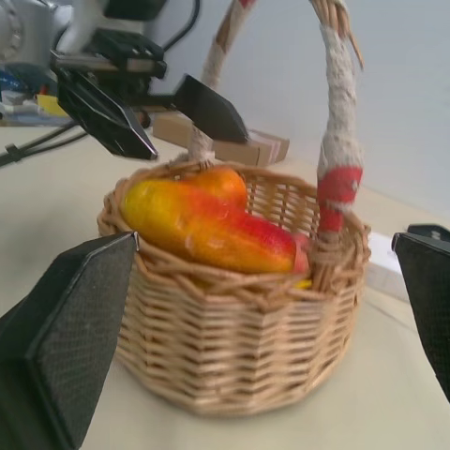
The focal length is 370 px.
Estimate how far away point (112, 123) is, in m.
0.214
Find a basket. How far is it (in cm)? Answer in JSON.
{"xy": [224, 342], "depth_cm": 20.2}
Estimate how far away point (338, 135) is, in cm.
18.1
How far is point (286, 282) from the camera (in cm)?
19.7
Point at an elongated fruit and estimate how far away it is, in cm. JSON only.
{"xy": [203, 229], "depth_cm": 20.9}
